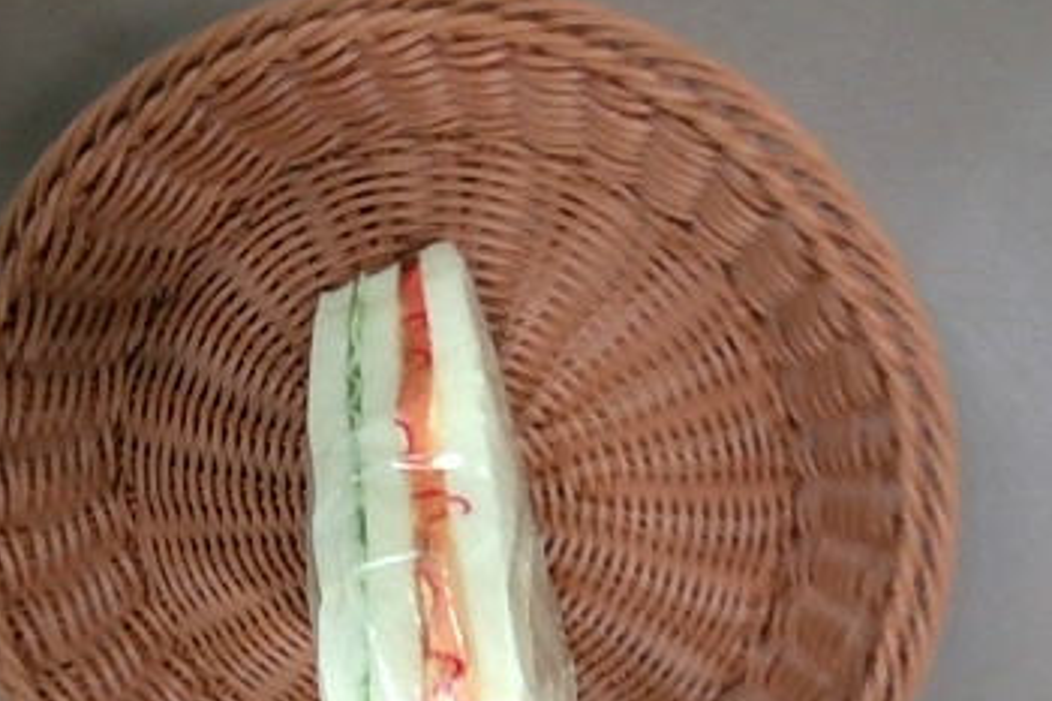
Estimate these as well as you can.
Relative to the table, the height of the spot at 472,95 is 1.0 inches.
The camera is 14.5 inches above the table.
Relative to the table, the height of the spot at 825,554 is 0.7 inches.
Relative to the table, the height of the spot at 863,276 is 1.8 inches.
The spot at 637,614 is 0.0 inches above the table.
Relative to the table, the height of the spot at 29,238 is 2.0 inches.
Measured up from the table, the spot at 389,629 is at 4.2 inches.
